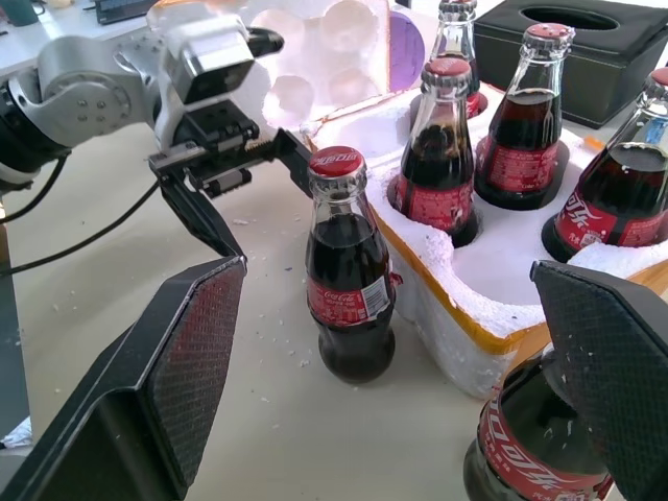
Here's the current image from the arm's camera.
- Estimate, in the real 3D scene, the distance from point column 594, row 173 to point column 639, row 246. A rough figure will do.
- 5 cm
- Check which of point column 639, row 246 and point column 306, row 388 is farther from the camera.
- point column 306, row 388
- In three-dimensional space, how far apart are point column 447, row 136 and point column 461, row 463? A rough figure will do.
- 20 cm
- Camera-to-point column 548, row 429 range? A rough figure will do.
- 15 cm
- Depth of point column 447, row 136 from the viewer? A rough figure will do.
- 24 cm
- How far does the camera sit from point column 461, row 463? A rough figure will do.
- 26 cm
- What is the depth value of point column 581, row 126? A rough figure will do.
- 50 cm
